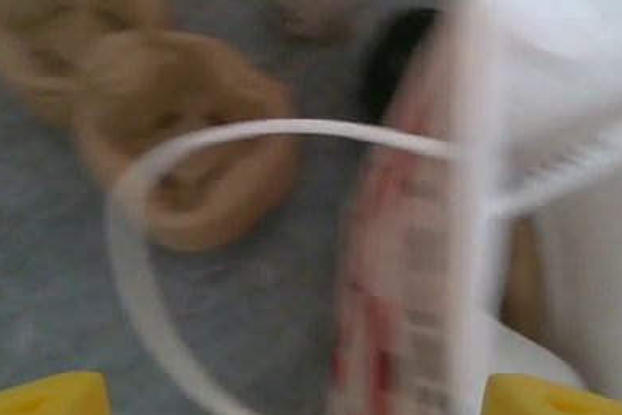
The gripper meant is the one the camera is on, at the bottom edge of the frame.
From the end effector fingertips to the bag at column 587, row 82 it is 0.192 m.
